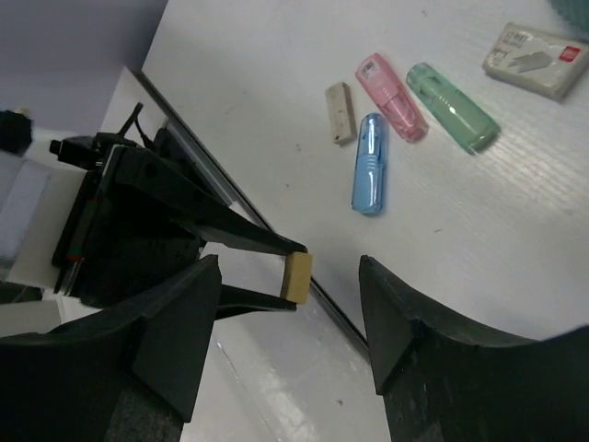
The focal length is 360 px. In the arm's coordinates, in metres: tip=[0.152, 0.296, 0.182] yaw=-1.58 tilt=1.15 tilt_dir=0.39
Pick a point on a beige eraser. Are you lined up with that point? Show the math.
Beige eraser: pixel (299, 262)
Spot straight below the gripper: (437, 265)
Error right in the image ≈ -0.048 m
Error up in the image ≈ 0.002 m
Image right, in the arm's axes = (cos(yaw), sin(yaw)) = (cos(-1.58), sin(-1.58)) = (-0.009, -1.000)
Image up, in the arm's axes = (-sin(yaw), cos(yaw)) = (1.000, -0.009)
Move = error right × image right + error up × image up = -0.048 × (-0.009, -1.000) + 0.002 × (1.000, -0.009) = (0.002, 0.048) m
Target = tip + move = (0.152, 0.296) + (0.002, 0.048) = (0.154, 0.344) m
Distance to move = √(0.002² + 0.048²) = 0.048 m
Lined up (within 0.02 m)? 0.048 ≥ 0.02, so no
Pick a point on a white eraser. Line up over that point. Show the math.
White eraser: pixel (540, 62)
Spot straight below the gripper: (437, 265)
Error right in the image ≈ 0.078 m
Error up in the image ≈ 0.127 m
Image right, in the arm's axes = (cos(yaw), sin(yaw)) = (cos(-1.58), sin(-1.58)) = (-0.009, -1.000)
Image up, in the arm's axes = (-sin(yaw), cos(yaw)) = (1.000, -0.009)
Move = error right × image right + error up × image up = 0.078 × (-0.009, -1.000) + 0.127 × (1.000, -0.009) = (0.126, -0.079) m
Target = tip + move = (0.152, 0.296) + (0.126, -0.079) = (0.278, 0.217) m
Distance to move = √(0.126² + (-0.079)²) = 0.149 m
Lined up to begin with (within 0.02 m)? 0.149 ≥ 0.02, so no
